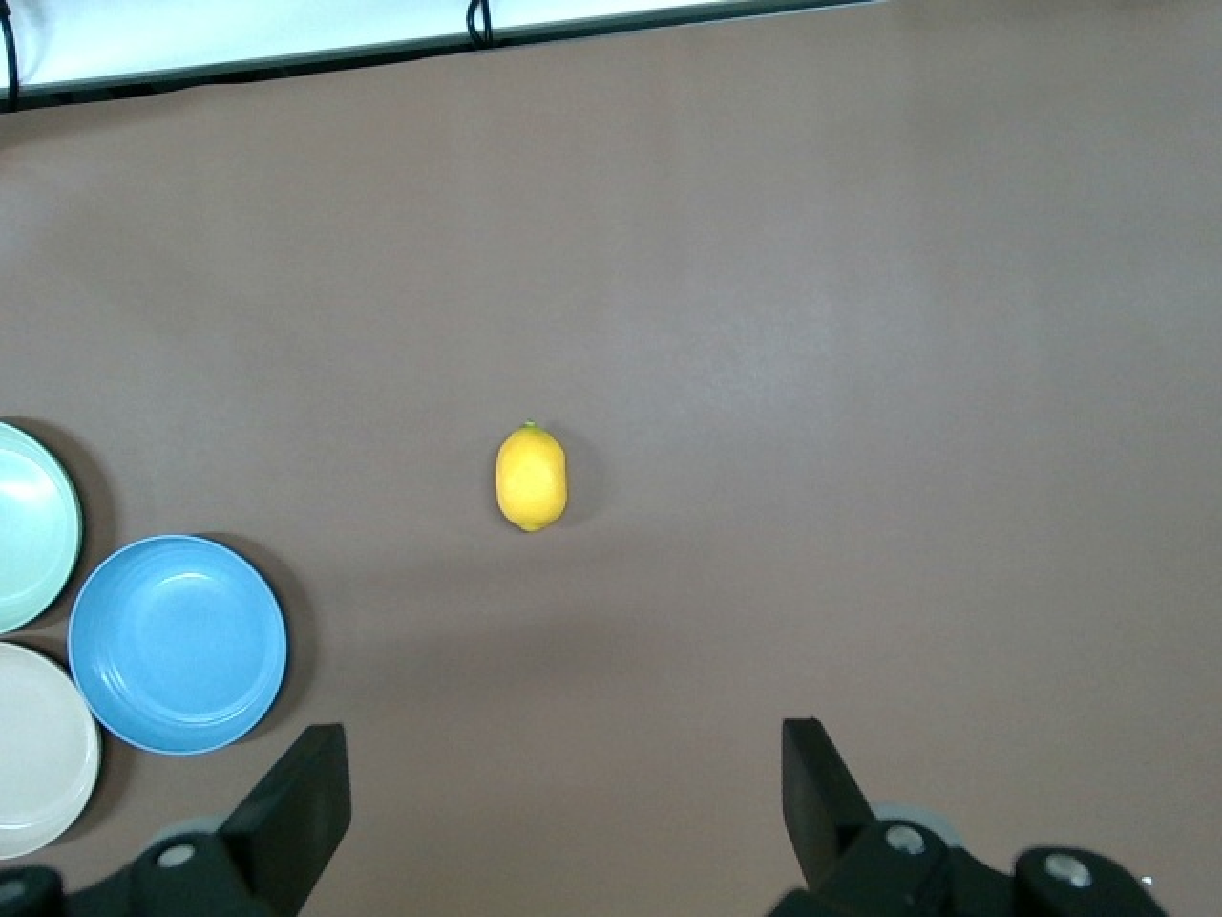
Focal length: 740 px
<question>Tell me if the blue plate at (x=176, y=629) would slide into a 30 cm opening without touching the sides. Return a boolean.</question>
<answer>True</answer>
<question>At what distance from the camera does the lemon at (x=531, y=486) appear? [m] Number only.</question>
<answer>0.609</answer>
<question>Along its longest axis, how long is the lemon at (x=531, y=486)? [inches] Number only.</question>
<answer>3.5</answer>
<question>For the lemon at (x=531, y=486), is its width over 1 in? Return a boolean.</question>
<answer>True</answer>
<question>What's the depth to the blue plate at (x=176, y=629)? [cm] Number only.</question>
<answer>67.6</answer>
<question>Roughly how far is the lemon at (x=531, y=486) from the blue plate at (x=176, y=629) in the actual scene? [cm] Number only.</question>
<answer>36.8</answer>
